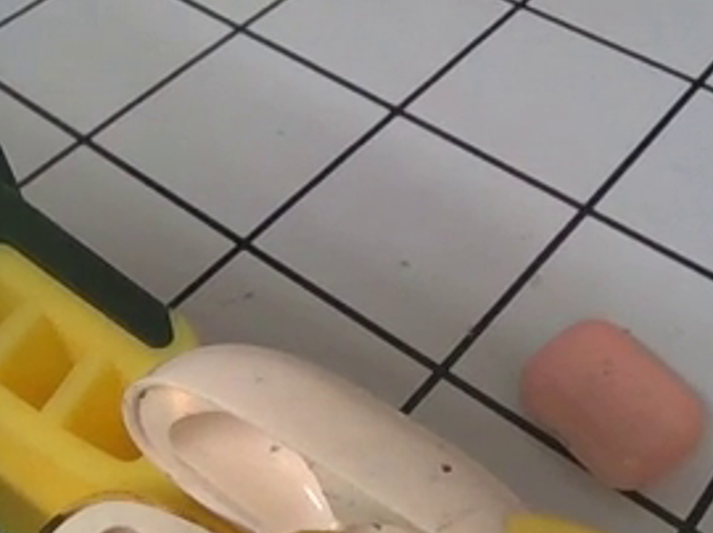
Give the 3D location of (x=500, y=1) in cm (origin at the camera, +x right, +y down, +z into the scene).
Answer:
(7.3, -13.5, 52.0)

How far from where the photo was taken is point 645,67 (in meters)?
0.48

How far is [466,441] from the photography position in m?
0.36

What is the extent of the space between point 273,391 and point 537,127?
37.1cm

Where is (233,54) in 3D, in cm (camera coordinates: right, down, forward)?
(-5.9, -10.3, 50.3)

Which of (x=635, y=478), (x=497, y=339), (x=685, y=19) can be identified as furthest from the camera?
(x=685, y=19)

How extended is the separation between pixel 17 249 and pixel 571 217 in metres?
0.32

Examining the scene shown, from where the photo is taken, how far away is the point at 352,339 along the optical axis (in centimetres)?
39.3

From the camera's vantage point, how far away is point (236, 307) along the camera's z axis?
15.97 inches

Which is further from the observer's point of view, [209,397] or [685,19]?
[685,19]

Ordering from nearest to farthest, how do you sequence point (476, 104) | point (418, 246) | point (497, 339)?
1. point (497, 339)
2. point (418, 246)
3. point (476, 104)

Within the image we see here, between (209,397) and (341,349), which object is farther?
(341,349)

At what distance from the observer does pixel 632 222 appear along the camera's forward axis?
422mm

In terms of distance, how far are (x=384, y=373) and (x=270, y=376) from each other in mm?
275

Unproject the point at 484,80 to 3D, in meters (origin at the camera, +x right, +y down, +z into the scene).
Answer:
(0.060, -0.087, 0.482)

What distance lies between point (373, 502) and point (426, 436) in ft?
0.04

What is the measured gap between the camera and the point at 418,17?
20.28 inches

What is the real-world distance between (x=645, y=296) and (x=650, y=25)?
17.0 centimetres

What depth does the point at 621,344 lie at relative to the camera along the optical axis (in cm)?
36.3

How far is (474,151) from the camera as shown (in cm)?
45.3

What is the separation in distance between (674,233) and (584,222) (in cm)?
3.6

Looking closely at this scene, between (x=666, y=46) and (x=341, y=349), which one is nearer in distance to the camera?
(x=341, y=349)

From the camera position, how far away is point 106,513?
116 millimetres
